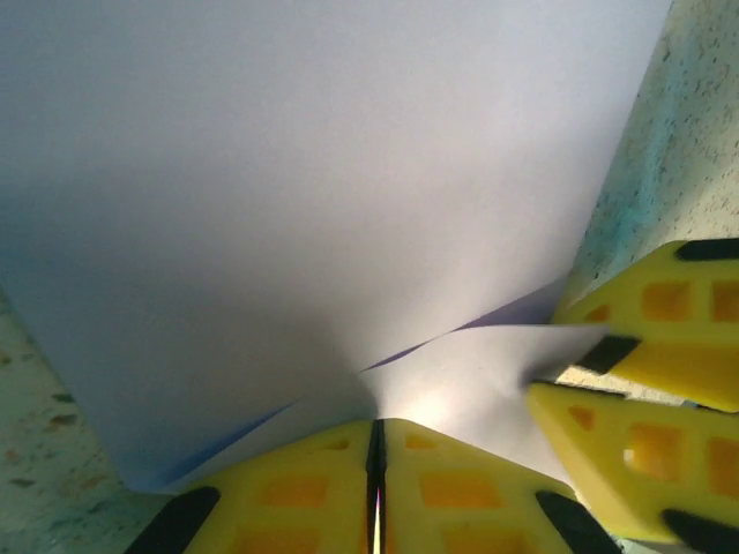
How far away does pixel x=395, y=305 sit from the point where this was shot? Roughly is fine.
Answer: 8 cm.
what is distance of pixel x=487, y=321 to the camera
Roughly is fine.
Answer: 10 cm.
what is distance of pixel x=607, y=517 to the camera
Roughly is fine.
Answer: 10 cm.
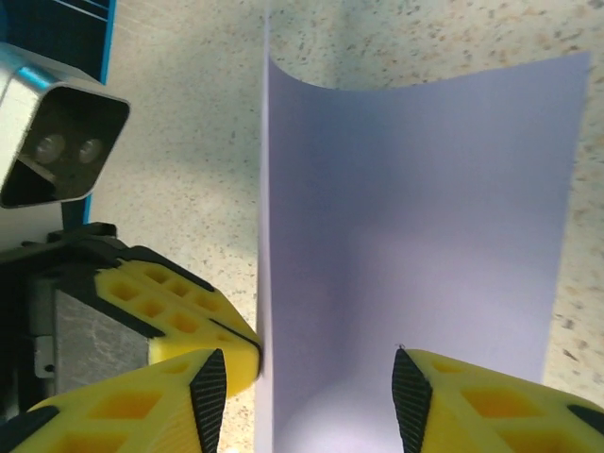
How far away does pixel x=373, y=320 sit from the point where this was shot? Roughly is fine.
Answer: 18 cm.
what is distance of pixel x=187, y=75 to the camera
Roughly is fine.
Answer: 35 cm.
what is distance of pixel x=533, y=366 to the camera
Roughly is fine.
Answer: 13 cm.
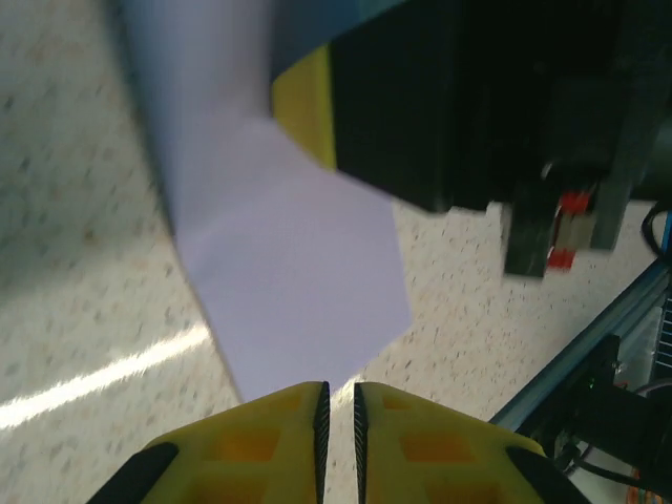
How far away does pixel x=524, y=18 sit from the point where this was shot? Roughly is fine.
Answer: 9 cm.
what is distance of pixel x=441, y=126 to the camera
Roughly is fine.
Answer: 10 cm.
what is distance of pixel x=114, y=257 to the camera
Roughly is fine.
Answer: 12 cm.
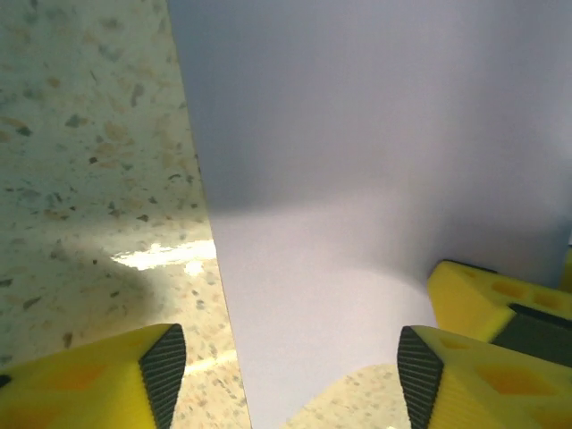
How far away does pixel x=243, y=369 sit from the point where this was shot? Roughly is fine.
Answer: 13 cm.
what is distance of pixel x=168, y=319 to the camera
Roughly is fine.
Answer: 10 cm.
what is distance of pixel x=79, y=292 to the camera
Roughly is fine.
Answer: 8 cm.
